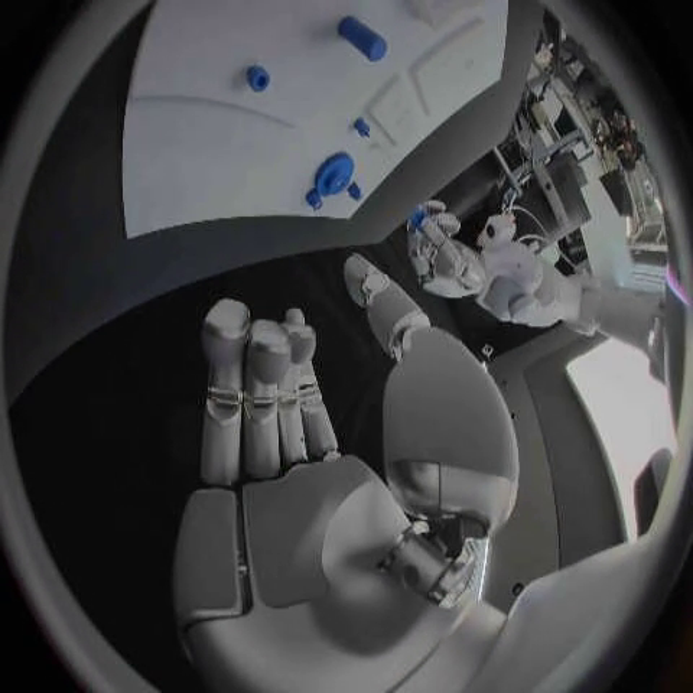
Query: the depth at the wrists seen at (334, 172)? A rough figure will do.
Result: Around 217 mm
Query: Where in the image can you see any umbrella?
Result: I don't see any umbrella in this image.
